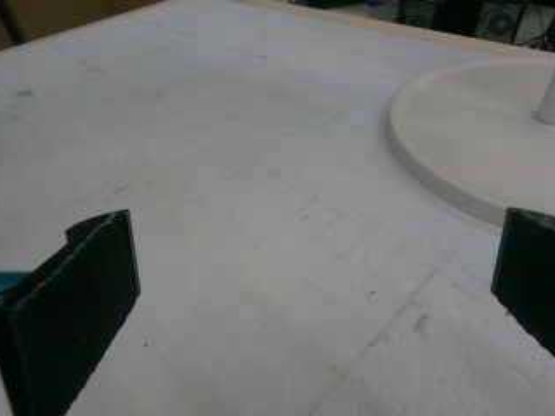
How much distance separates the camera from the surface at (417, 61)? In cm, please. Number only.
35.7

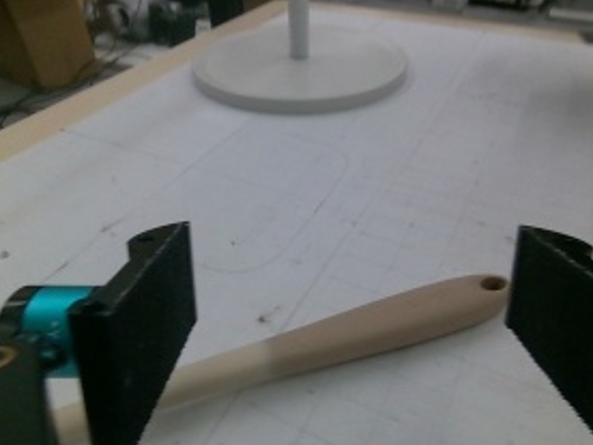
How much distance separates the camera from the surface at (321, 181)? In cm, please. Number only.
30.6

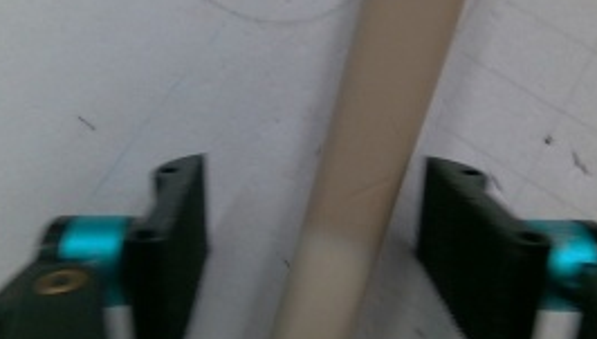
How much distance separates the camera from the surface at (250, 95)? In cm, please. Number only.
11.3

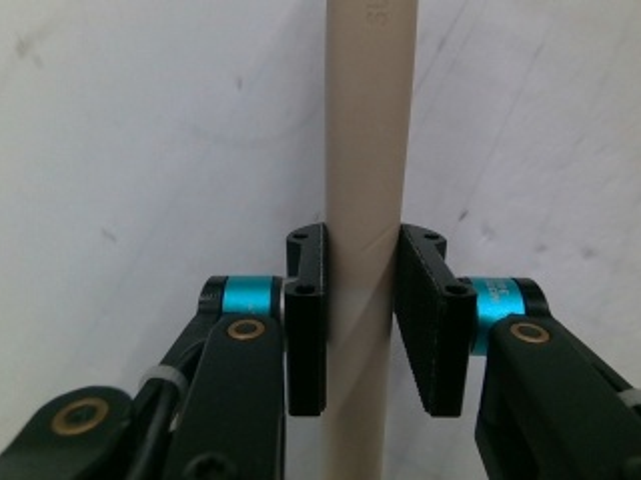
How much distance separates the camera from the surface at (1, 311)? In cm, please. Number only.
12.4

